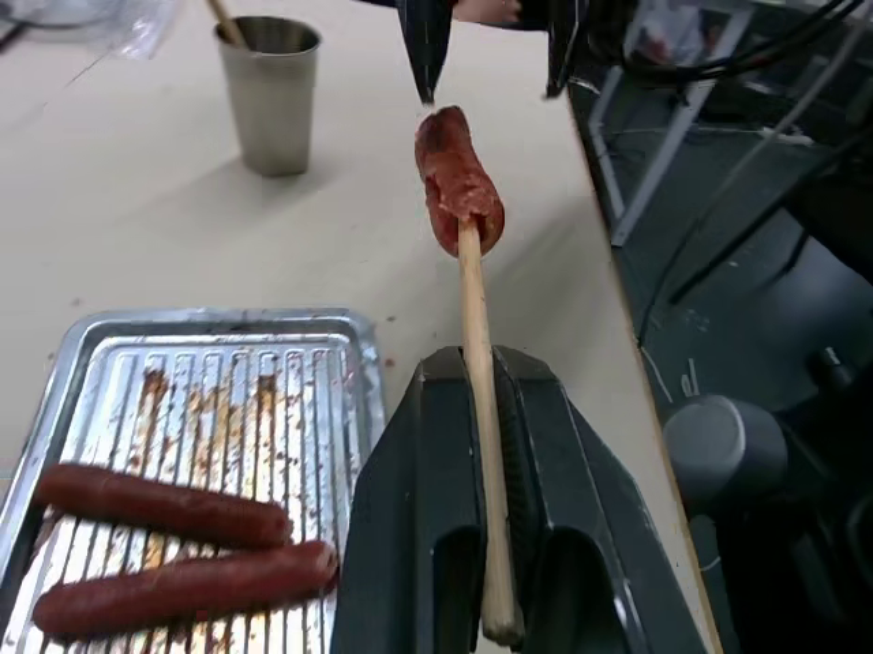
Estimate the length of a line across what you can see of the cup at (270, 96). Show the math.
Physical span ≈ 5.0 cm
Opposite edges: (229, 96), (313, 96)
Span in the image = 313 - 229 = 84 px
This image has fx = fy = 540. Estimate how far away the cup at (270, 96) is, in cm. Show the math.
Distance from the camera = focal length × physical span / span in the image = 540 × 5.0 / 84 = 32.1 cm
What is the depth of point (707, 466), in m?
0.41
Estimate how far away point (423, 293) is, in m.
0.30
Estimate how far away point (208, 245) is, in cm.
30.3
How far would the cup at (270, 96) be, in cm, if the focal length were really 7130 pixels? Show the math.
Distance from the camera = focal length × physical span / span in the image = 7130 × 5.0 / 84 = 424.4 cm
